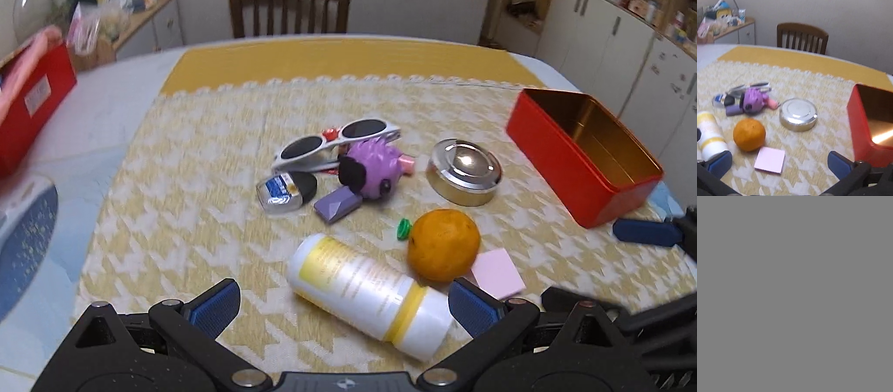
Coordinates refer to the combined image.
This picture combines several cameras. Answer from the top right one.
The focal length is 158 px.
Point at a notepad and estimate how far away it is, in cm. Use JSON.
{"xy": [770, 159], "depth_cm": 23.3}
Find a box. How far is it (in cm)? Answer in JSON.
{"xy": [890, 126], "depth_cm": 31.6}
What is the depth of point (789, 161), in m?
0.244
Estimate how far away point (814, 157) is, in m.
0.250
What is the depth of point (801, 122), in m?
0.281
